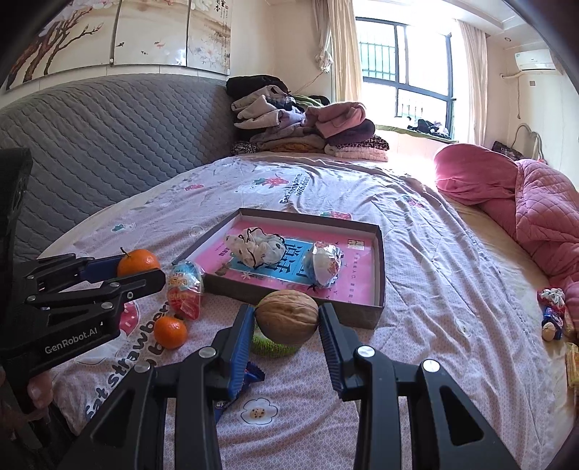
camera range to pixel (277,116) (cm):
116.4
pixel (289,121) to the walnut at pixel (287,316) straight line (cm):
140.9
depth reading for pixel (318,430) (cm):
14.7
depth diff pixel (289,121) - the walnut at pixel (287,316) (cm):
111.8
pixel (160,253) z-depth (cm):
38.0
